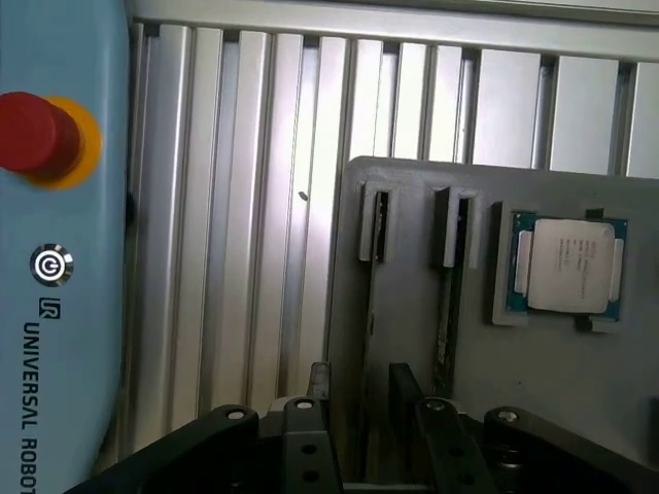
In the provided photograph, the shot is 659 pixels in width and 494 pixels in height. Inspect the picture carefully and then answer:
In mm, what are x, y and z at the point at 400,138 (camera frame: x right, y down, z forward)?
(36, -57, 204)

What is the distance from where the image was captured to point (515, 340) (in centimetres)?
19.8

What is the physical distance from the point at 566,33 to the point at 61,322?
271 millimetres

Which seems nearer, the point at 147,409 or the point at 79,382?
the point at 79,382

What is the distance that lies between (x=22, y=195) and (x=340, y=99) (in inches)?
5.77

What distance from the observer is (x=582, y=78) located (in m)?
0.202

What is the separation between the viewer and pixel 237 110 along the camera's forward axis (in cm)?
20.3

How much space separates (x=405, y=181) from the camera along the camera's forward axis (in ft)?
0.642

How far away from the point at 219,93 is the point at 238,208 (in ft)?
0.195

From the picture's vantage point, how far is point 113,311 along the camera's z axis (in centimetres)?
17.0

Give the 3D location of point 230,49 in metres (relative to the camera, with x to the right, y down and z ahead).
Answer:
(-0.050, -0.103, 0.206)

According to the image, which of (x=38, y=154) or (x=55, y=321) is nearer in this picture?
(x=38, y=154)

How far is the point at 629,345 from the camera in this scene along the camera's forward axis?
0.650 ft

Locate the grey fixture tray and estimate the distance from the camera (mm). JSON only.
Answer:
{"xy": [408, 310], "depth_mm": 198}

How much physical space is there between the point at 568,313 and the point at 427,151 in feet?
0.346

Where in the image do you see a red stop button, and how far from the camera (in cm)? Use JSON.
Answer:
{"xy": [31, 131], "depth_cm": 14.2}

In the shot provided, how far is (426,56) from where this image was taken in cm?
20.3

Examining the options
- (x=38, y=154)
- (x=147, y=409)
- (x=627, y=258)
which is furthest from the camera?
(x=147, y=409)

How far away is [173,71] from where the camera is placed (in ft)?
0.664
